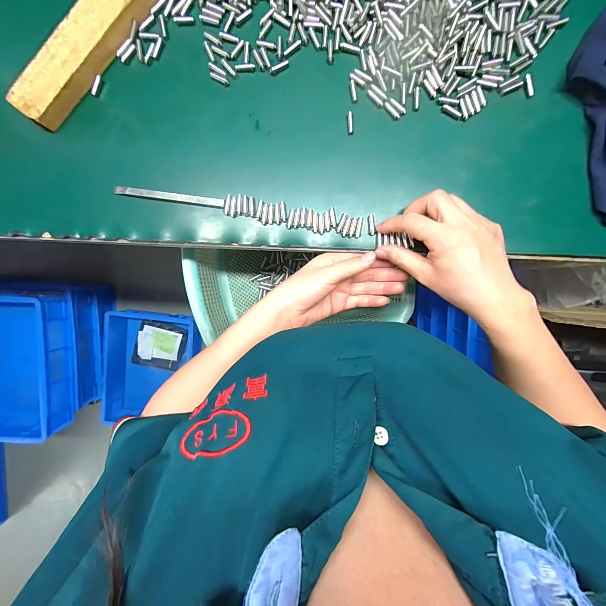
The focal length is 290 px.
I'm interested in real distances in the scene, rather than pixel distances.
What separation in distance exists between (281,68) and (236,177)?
120mm

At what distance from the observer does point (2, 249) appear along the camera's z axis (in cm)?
109.8

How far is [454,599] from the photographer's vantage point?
12.7 cm

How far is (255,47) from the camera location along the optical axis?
30.5 centimetres

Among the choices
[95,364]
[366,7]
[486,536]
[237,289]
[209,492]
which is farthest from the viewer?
[95,364]

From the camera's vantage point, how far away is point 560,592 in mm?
108

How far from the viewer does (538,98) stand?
0.989ft

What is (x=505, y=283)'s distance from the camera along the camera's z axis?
0.861 ft

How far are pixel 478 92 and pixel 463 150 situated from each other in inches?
2.22

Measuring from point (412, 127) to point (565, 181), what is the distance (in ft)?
0.555

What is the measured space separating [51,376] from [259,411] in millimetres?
953

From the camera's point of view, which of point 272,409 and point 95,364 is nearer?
point 272,409

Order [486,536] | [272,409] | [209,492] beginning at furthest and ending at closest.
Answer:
[272,409]
[209,492]
[486,536]

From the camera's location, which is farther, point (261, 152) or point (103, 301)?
point (103, 301)

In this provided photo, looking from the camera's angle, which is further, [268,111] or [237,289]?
[237,289]

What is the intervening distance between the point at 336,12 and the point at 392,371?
1.176 ft

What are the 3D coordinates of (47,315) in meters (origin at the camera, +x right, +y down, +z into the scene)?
(-0.709, 0.034, 0.810)

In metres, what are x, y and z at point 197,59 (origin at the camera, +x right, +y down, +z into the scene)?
(-0.112, -0.258, 0.309)

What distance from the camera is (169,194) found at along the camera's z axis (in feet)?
1.045

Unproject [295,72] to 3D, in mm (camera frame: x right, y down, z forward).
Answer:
(-8, -243, 308)

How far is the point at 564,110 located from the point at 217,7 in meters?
0.373

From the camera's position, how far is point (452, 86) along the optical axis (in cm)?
30.2

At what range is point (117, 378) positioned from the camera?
1.059 meters
